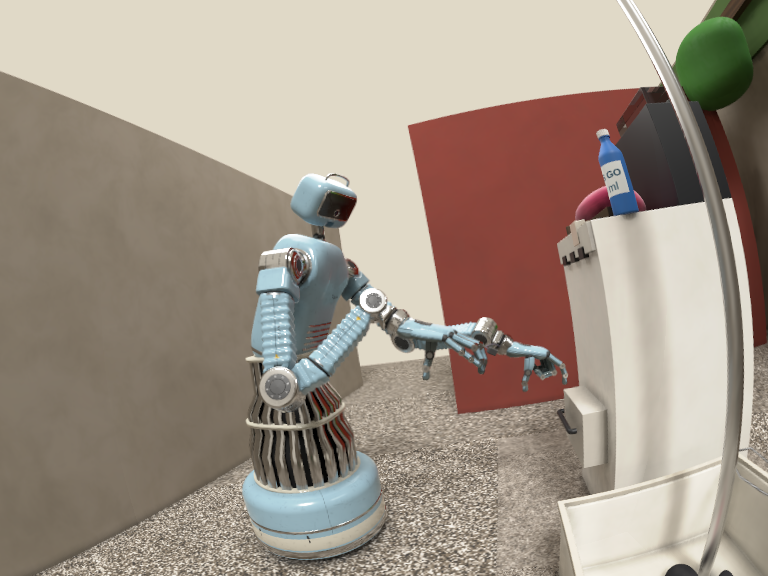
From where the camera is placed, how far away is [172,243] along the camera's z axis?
62.01 inches

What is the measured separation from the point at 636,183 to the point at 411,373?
3.335 m

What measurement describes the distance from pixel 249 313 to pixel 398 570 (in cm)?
170.5

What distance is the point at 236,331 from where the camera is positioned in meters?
1.960

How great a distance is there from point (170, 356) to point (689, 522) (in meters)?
1.992

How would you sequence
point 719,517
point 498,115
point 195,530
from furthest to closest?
1. point 498,115
2. point 195,530
3. point 719,517

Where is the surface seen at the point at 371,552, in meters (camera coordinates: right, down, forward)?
(-0.038, 0.800, 0.886)

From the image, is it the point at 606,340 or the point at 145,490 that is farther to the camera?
the point at 145,490

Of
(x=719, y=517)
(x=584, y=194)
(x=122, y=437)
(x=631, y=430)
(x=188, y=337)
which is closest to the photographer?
(x=719, y=517)

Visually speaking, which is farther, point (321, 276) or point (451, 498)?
point (451, 498)

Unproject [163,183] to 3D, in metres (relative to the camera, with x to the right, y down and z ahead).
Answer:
(-1.120, -0.531, 1.541)

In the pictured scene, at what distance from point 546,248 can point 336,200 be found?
152.3 centimetres

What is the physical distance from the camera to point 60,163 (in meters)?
0.959

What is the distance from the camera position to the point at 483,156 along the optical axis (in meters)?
2.150

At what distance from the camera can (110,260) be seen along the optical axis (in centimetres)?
120.3

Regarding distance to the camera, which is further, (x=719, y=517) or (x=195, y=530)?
(x=195, y=530)

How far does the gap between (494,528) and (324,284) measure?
0.912m

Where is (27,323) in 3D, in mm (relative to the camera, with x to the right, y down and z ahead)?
(-1221, 122, 797)

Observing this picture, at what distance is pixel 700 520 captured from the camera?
0.507m

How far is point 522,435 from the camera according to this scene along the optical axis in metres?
1.596

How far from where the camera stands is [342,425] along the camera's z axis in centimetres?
108.1

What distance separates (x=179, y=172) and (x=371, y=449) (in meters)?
1.819

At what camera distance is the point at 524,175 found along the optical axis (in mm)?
2075
